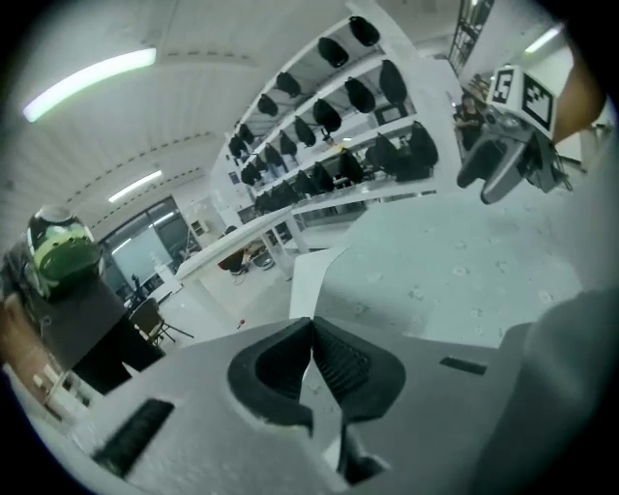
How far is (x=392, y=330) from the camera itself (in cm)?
15.5

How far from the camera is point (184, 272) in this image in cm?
56.3

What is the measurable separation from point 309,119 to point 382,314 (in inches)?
63.08

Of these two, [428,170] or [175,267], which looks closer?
[428,170]

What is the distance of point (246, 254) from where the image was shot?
9.631 feet

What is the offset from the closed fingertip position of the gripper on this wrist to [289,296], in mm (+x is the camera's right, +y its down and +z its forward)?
(-202, 437, 1257)

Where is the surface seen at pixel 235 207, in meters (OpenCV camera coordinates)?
(-2.448, -1.281, 4.436)

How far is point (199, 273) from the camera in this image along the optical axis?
611 mm

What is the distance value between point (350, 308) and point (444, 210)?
0.400 meters

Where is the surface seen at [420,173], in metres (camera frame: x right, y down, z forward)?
(0.803, -0.528, 0.847)

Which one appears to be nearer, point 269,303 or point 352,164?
point 352,164

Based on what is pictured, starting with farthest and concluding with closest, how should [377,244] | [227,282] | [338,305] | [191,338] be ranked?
[227,282], [191,338], [377,244], [338,305]

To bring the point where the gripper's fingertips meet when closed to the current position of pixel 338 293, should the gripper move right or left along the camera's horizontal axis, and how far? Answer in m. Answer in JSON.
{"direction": "right", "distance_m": 0.044}

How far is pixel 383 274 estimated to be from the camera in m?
0.247

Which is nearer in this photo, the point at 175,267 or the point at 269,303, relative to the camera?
the point at 269,303

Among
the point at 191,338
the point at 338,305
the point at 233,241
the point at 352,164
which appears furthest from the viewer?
the point at 191,338

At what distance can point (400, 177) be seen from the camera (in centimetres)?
94.7

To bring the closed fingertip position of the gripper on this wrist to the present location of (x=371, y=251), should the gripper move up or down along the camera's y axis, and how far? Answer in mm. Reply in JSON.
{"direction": "up", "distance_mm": 40}

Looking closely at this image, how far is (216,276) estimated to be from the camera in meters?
2.719

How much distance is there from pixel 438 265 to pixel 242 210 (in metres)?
5.081

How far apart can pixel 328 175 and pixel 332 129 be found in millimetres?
354

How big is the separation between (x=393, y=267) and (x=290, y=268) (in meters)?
1.690

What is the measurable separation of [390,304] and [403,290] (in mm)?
33

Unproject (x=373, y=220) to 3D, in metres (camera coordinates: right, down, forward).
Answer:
(0.210, -0.083, 0.453)

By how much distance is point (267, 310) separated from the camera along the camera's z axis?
4.244 ft

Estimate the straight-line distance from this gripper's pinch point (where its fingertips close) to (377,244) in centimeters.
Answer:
28.2

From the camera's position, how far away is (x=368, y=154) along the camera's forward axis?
162.4cm
